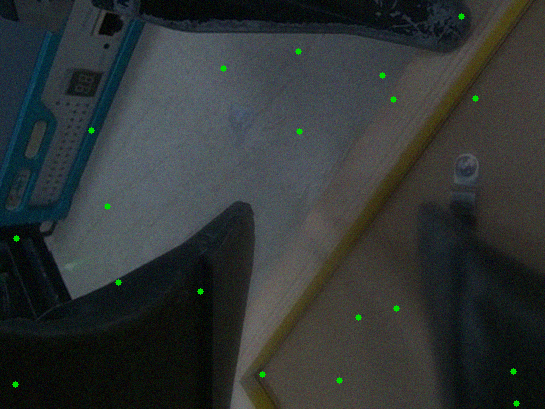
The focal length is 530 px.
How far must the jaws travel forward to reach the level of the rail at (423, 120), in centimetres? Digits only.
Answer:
1.8
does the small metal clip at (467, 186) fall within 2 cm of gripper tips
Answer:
no
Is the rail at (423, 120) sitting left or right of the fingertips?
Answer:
right
